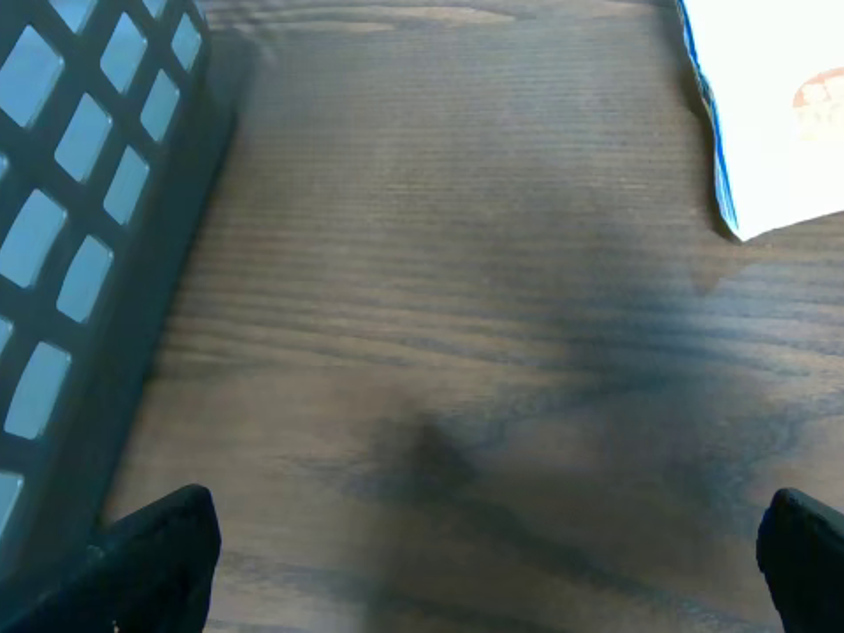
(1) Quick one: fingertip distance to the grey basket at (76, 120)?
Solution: around 16.2 cm
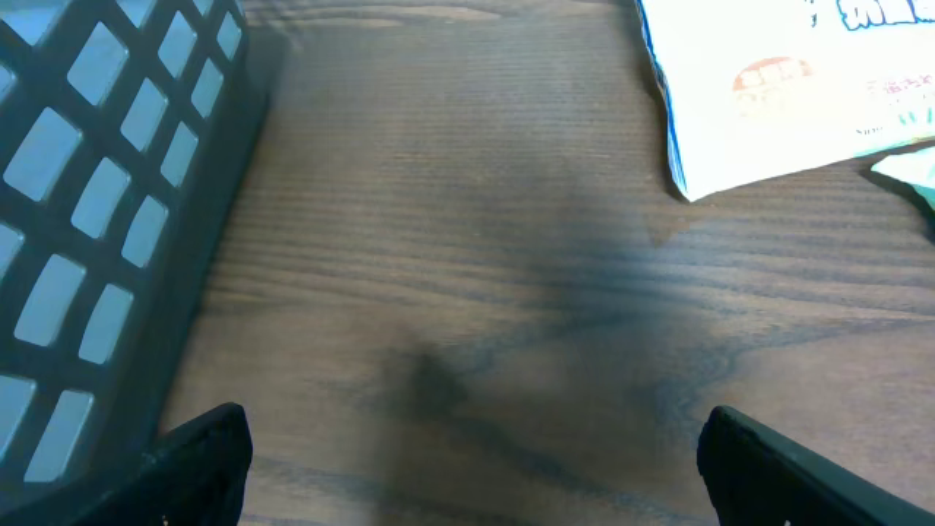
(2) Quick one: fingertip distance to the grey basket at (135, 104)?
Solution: around 15.9 cm
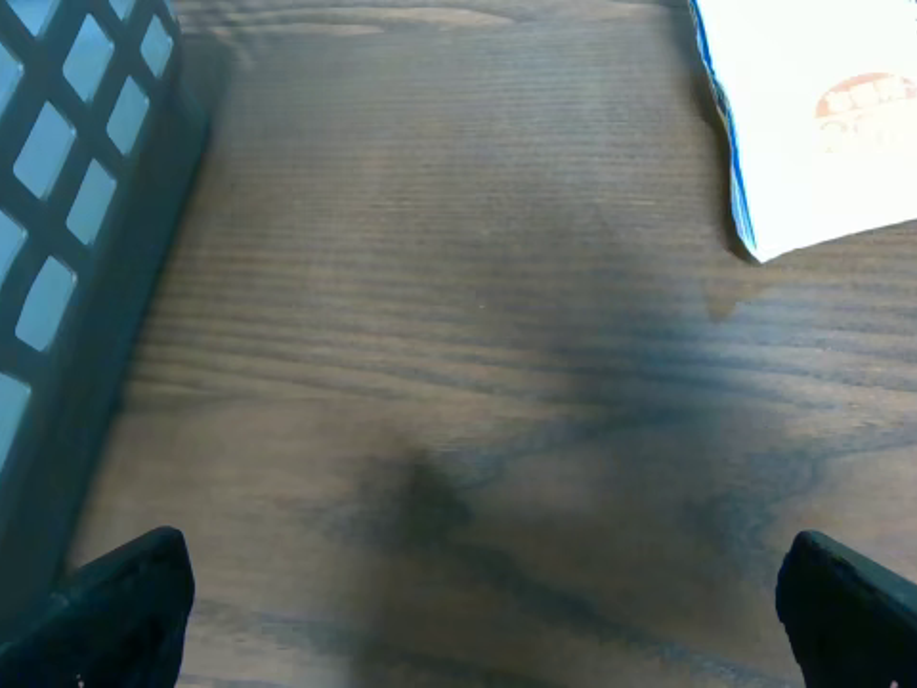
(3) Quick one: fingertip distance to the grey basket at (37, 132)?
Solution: around 16.1 cm
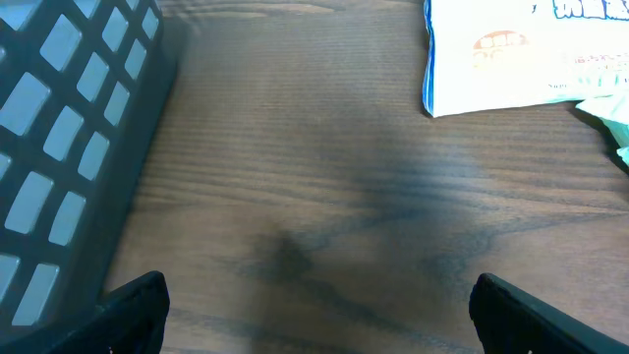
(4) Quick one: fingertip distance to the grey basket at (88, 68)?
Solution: around 16.1 cm
